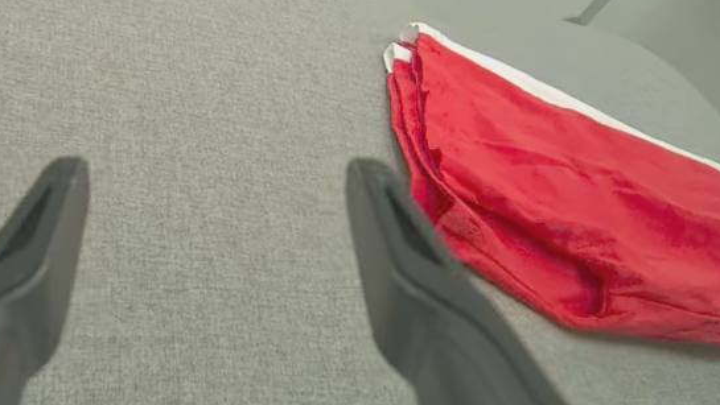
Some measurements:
Along the viewing direction, how far away is the shorts at <620, 230>? [m] Leave out the unit.
0.342

Check: pixel <665, 24> nearer than 0.9 metres to camera? True or false?
false

Estimate how far from the lens pixel <225, 3> is. [m] Leave out the unit.
0.340

Estimate how far pixel <324, 280> lies from the shorts at <620, 230> in the physical scene. [m] Leave out the unit.
0.160

